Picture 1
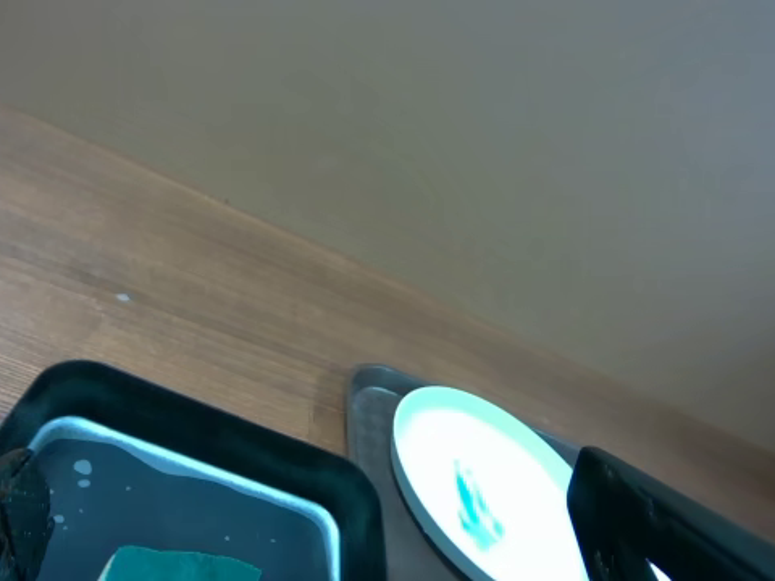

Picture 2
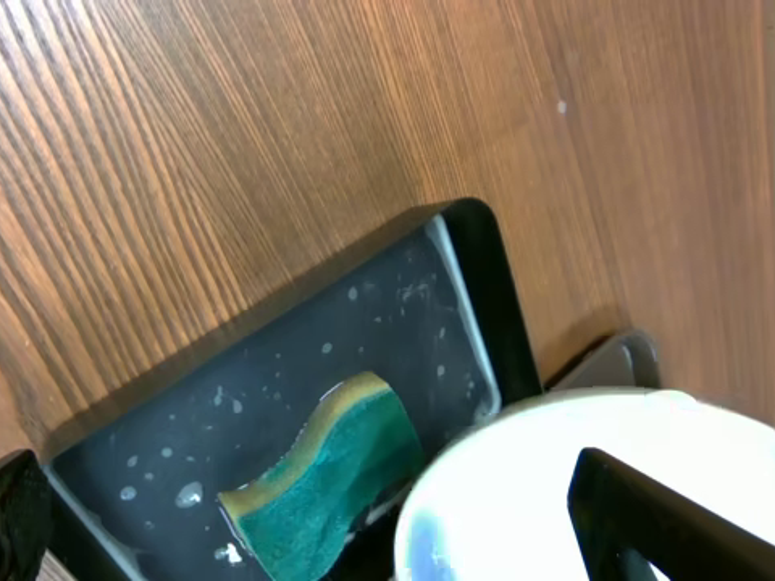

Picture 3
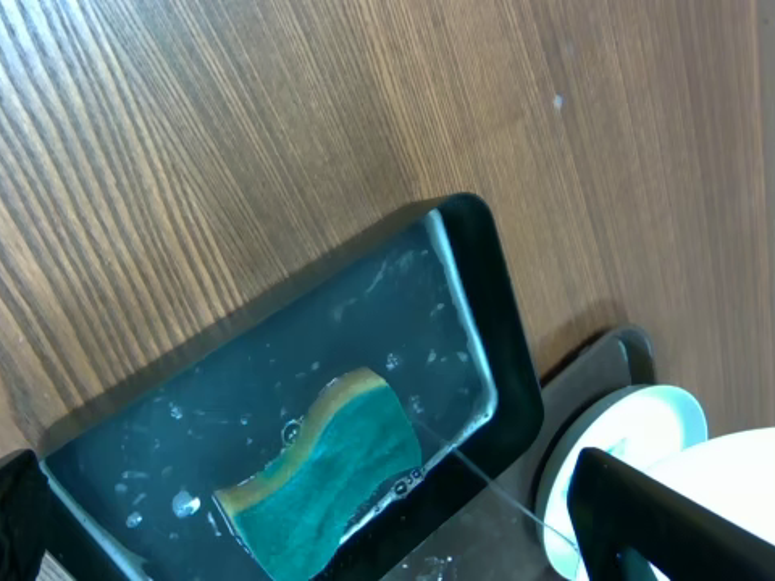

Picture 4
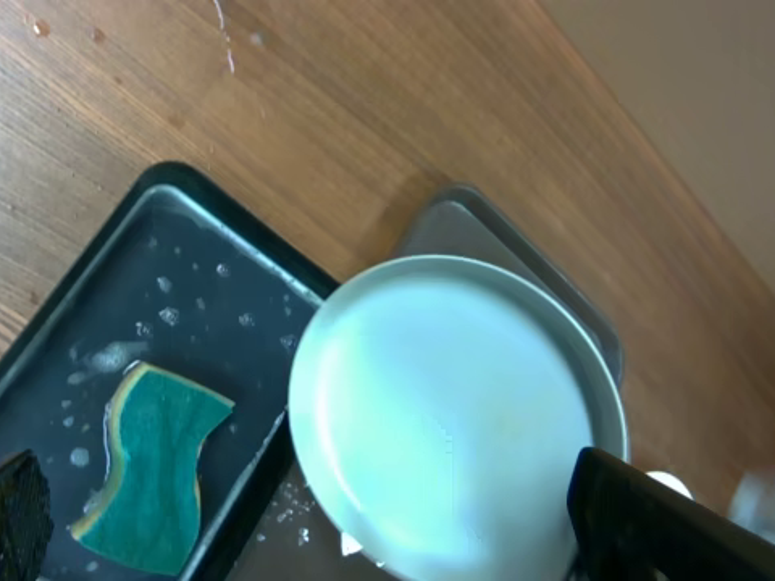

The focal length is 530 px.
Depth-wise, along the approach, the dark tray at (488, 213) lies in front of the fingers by 37.8 cm.
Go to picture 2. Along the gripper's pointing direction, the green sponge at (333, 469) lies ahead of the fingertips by 14.1 cm.
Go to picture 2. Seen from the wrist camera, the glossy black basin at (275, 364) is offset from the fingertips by 1.8 cm to the left.
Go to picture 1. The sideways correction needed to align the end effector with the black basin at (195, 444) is 6.2 cm to the left.
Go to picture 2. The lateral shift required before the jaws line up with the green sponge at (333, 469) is 1.3 cm to the right.
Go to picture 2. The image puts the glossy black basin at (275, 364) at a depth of 28.6 cm.
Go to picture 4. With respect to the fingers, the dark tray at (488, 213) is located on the right.
